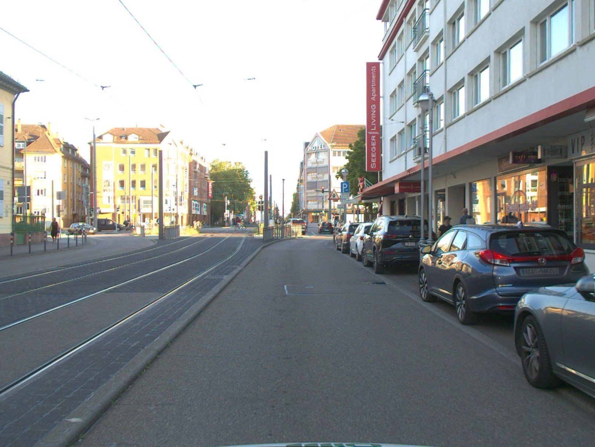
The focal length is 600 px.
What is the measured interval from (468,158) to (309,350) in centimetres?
1440

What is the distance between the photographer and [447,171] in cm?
2472

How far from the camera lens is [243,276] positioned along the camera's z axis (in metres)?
16.6

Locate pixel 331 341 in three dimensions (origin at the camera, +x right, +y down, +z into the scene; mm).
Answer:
(449, 1453, 7808)

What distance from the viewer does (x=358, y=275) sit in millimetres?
17582

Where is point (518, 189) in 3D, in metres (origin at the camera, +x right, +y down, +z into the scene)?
(6.66, -0.98, 18.06)

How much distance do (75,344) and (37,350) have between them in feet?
1.52

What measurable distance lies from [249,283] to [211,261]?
23.5ft

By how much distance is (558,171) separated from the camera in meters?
17.6

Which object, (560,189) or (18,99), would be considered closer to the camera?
(560,189)

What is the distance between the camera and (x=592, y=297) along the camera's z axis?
193 inches

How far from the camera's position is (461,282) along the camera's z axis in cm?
948

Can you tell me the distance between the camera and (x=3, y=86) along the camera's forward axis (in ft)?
110

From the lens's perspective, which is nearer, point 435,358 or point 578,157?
point 435,358

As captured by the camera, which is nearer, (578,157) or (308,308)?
(308,308)

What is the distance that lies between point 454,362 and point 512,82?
14.4 meters

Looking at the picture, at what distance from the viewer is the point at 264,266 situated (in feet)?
66.8

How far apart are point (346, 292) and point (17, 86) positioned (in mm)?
28988

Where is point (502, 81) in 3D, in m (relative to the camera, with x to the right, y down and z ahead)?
(6.80, -4.49, 19.82)

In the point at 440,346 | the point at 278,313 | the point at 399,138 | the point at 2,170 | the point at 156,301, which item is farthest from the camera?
the point at 399,138

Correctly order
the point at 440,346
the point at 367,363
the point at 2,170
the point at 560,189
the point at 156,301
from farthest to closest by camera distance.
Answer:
the point at 2,170 → the point at 560,189 → the point at 156,301 → the point at 440,346 → the point at 367,363

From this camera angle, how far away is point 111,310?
9876 mm

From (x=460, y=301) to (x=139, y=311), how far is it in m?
5.18
